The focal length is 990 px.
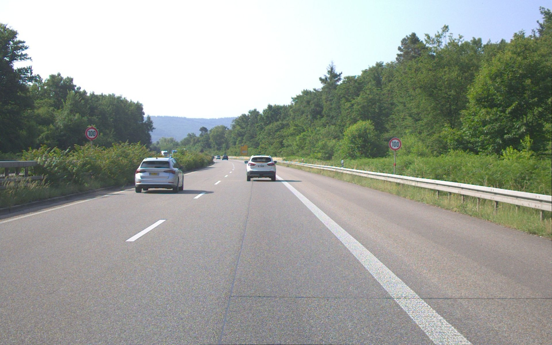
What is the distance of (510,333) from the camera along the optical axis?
28.2 ft

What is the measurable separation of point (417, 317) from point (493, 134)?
45675 millimetres

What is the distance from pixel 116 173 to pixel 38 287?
34.8m

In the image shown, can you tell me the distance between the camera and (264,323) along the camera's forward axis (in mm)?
9045

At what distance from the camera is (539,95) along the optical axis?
53.7 m

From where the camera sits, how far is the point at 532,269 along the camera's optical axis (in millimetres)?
13652

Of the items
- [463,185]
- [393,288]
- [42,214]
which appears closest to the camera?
[393,288]

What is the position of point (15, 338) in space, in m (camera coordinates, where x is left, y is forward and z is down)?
(2.16, 8.23, 1.41)

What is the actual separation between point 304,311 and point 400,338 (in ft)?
5.25

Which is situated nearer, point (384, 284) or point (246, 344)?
point (246, 344)

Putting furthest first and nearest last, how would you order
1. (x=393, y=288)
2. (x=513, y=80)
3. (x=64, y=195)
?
(x=513, y=80)
(x=64, y=195)
(x=393, y=288)

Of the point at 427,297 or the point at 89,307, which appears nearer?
the point at 89,307

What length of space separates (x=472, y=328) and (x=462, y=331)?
0.27 metres

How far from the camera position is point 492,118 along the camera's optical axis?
5445 cm

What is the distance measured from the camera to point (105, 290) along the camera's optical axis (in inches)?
441

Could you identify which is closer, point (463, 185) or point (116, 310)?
point (116, 310)

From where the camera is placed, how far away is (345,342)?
8122mm

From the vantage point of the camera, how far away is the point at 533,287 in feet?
38.6

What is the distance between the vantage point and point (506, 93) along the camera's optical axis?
2144 inches

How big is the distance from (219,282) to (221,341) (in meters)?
3.71

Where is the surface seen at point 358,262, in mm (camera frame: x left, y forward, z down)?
(-1227, 14296, 1343)

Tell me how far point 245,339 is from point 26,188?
845 inches

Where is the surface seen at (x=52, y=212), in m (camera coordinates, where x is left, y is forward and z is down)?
(5.91, 26.26, 1.14)
